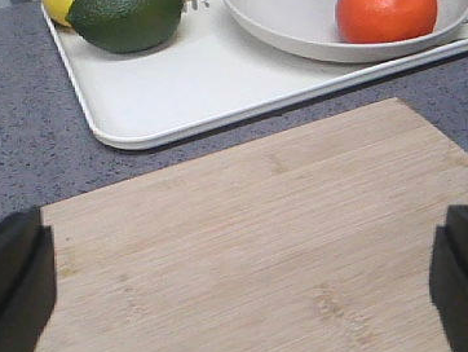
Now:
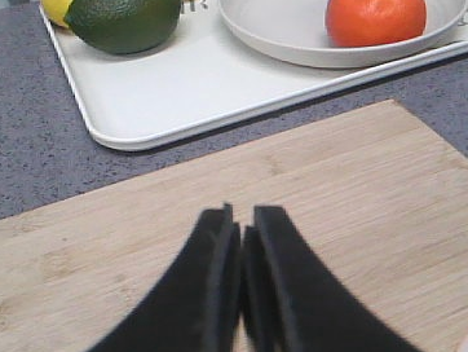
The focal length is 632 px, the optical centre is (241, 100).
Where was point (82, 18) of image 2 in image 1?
[83, 17]
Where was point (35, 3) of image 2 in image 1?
[37, 2]
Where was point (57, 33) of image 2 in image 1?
[59, 31]
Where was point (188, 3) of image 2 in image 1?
[190, 1]
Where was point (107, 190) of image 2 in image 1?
[110, 190]
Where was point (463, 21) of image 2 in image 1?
[467, 18]
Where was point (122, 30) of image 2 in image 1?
[124, 29]
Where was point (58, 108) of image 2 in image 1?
[60, 107]
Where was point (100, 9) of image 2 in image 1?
[102, 8]
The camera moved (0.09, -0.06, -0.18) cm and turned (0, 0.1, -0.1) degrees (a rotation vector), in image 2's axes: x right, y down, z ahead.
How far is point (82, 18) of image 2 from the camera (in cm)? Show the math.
In image 1: (83, 17)
Lens distortion: small
Without the rotation = (83, 17) rotated by (0, -0.1, 0.1) degrees = (82, 17)
Disparity in y = 17 - 18 = -1 px, too small to triangulate
Depth ~ 46.5 cm
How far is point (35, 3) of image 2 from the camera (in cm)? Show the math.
In image 1: (37, 2)
Lens distortion: small
Without the rotation = (37, 2) rotated by (0, -0.1, 0.1) degrees = (36, 2)
Disparity in x = 36 - 35 = 1 px, too small to triangulate
Depth ~ 60.4 cm
